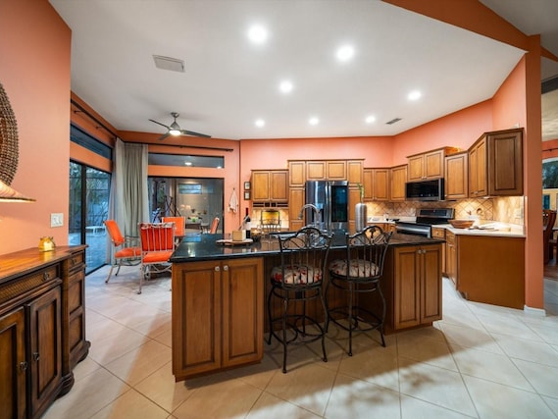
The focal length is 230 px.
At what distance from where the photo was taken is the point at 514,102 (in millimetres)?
3050

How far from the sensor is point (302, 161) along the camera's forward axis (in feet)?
17.6

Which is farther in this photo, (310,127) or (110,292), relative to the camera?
(310,127)

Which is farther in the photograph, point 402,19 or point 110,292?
point 110,292

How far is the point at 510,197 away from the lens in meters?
3.22

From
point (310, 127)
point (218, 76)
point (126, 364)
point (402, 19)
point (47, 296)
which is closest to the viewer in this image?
point (47, 296)

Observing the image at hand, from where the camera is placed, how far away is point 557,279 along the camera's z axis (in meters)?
3.95

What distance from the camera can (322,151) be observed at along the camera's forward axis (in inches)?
230

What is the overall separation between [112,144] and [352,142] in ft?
18.4

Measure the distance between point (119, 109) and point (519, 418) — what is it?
5913 mm

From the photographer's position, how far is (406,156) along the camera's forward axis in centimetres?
524

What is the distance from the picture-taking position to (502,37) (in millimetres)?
2535

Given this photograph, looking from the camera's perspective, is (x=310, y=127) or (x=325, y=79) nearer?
(x=325, y=79)

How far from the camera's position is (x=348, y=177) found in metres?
5.32

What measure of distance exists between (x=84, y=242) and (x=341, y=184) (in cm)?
527

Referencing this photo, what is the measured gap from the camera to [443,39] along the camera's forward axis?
2.46 m

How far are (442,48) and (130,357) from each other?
4.37m

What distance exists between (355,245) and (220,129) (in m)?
4.34

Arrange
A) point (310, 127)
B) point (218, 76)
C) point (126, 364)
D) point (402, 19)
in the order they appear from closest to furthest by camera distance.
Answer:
point (126, 364) < point (402, 19) < point (218, 76) < point (310, 127)

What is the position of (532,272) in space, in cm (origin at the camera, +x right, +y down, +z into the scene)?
(291, 72, 271)

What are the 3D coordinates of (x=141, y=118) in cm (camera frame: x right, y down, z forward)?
(-275, -182, 449)

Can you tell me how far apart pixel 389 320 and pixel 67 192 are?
3.30m

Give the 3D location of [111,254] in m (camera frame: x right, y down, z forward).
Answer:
(-3.63, 0.98, 4.84)
